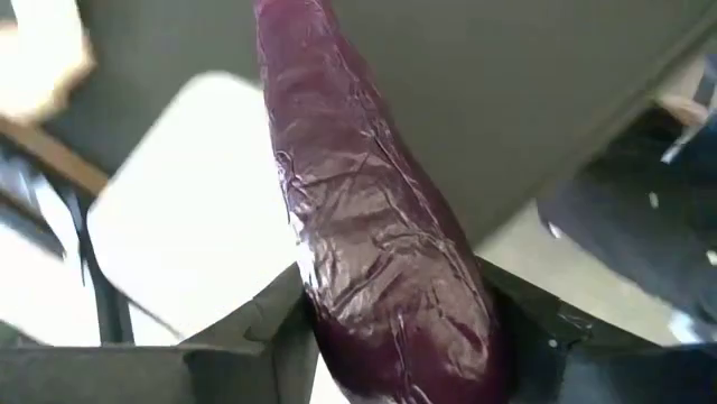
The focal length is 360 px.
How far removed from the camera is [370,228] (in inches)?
3.01

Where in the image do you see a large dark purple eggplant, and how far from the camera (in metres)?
[359, 213], 0.078 metres

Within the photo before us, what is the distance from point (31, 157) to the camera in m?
0.22

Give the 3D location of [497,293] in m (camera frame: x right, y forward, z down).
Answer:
(0.030, 0.079, 0.019)

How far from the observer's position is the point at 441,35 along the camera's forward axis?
0.23 metres

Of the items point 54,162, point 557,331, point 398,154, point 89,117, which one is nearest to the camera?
point 557,331

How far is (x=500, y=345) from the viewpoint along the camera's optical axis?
0.226 ft

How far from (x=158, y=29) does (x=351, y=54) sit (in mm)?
210

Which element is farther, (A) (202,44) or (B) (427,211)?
(A) (202,44)

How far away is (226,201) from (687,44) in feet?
1.00

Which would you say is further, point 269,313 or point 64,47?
point 64,47

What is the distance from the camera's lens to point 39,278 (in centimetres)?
33.2

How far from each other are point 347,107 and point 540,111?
0.20 m

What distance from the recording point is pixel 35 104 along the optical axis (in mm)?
248

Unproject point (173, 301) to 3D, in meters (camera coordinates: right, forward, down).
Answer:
(-0.131, 0.251, 0.067)

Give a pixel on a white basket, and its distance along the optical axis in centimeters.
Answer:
(192, 225), 24.7 centimeters

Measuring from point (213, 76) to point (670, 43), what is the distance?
290mm

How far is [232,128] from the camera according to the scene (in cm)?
24.7

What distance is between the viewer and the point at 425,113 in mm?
249
